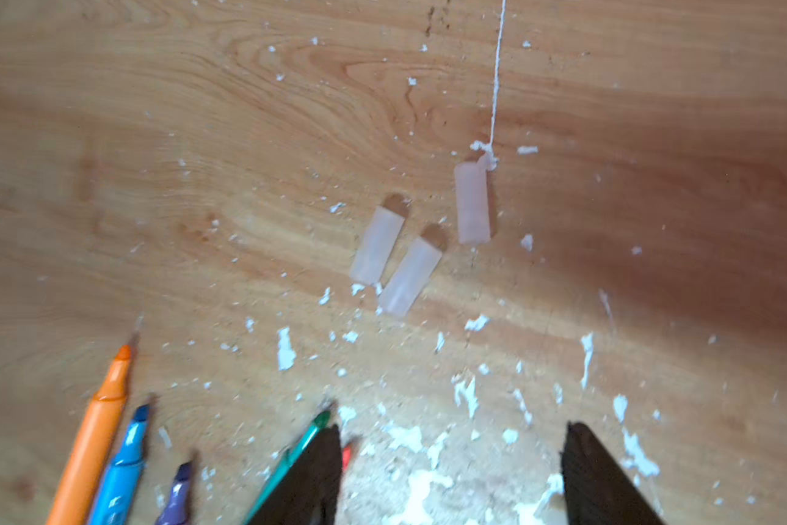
Shift needed to aim at the pen located at column 118, row 486, excluding any forward motion? (in centimetres)
17.0cm to the left, 12.6cm down
How far does the hand have to reach forward to get level with the pen located at column 118, row 486? (in centimetres)
approx. 6.9cm
